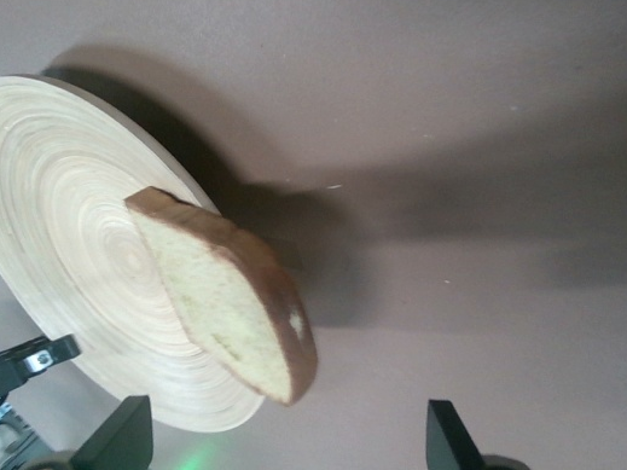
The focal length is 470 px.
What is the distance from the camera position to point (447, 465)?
4.72 inches

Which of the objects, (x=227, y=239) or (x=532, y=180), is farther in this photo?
(x=227, y=239)

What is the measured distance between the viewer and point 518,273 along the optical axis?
0.703ft

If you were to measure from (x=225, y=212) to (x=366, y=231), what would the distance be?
10.0 centimetres

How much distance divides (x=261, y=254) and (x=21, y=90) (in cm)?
17.7

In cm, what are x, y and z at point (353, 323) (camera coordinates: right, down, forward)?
(2.5, 5.6, 29.7)

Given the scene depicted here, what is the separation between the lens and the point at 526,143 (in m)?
0.180

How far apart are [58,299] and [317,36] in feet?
1.211

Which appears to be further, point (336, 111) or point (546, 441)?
point (546, 441)

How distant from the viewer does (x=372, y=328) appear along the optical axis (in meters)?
0.290

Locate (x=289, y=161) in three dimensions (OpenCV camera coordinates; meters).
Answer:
(-0.013, -0.039, 0.249)

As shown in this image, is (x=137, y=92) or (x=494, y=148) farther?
(x=137, y=92)

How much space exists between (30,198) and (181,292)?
20.7cm

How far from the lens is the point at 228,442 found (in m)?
0.535

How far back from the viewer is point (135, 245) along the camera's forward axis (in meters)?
0.356

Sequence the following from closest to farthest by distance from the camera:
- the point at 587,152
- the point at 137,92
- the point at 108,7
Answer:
the point at 587,152
the point at 108,7
the point at 137,92

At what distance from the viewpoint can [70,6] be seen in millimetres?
268

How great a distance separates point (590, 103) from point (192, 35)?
0.182m

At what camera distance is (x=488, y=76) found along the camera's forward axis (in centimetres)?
17.4

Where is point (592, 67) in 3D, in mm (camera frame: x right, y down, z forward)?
(94, -57, 155)

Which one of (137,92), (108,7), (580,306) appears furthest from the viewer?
(137,92)

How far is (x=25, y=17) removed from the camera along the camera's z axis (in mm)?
294

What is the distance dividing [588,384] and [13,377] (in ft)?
1.401
